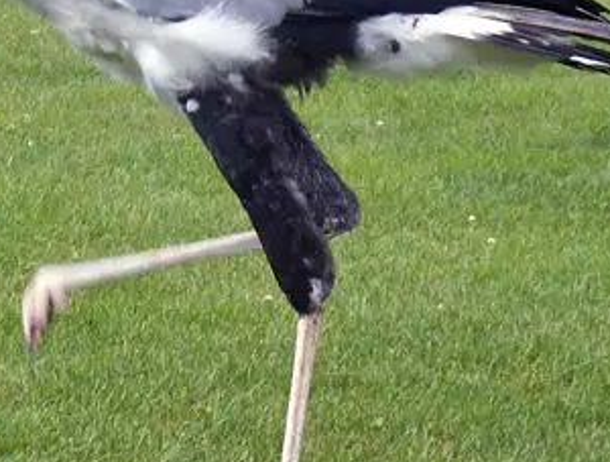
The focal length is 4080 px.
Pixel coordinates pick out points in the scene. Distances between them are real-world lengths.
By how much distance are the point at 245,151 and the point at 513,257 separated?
5.09 m

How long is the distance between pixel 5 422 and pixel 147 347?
4.59 ft

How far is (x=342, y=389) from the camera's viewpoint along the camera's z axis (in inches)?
469

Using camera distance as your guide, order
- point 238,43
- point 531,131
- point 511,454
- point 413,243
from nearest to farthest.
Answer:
point 238,43, point 511,454, point 413,243, point 531,131

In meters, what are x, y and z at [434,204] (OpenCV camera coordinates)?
(0.50, -0.10, 15.75)

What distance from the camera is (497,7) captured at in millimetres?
9397

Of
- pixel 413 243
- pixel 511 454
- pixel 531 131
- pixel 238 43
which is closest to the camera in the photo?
pixel 238 43

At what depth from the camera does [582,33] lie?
359 inches

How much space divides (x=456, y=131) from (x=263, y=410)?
659 centimetres

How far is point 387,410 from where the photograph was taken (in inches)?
457

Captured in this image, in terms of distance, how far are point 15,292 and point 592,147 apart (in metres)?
4.76

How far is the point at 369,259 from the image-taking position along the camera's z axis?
14360 millimetres

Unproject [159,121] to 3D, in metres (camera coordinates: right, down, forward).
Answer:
(-0.65, -0.49, 18.22)

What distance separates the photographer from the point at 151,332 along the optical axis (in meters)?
12.8

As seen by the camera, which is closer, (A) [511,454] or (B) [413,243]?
(A) [511,454]

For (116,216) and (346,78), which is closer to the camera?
(116,216)

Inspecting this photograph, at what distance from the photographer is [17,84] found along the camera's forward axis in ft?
64.2

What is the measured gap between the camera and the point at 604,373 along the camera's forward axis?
1222 cm

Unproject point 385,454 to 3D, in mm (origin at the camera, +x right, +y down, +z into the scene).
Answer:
(217, 604, 11015)

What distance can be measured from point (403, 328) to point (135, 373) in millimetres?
1193

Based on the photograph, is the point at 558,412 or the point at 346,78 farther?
the point at 346,78

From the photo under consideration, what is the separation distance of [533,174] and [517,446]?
554 cm

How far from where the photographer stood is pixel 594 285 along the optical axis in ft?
45.3
